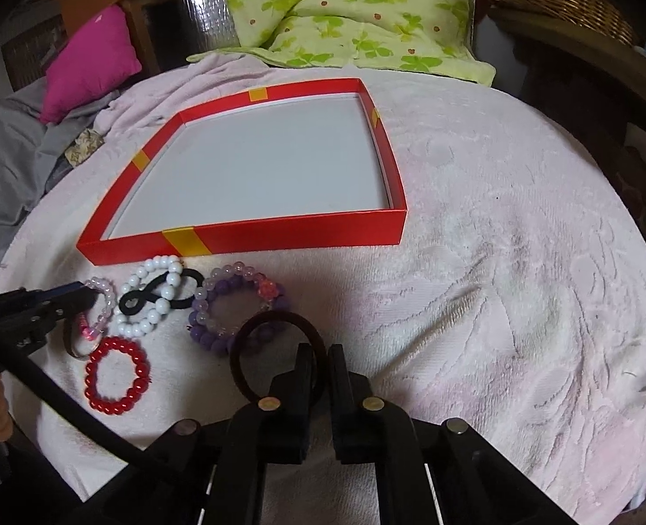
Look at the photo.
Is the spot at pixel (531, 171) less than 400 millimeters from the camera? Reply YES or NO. YES
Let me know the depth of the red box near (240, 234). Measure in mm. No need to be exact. 159 millimeters
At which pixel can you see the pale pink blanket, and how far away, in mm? (488, 279), 146 millimeters
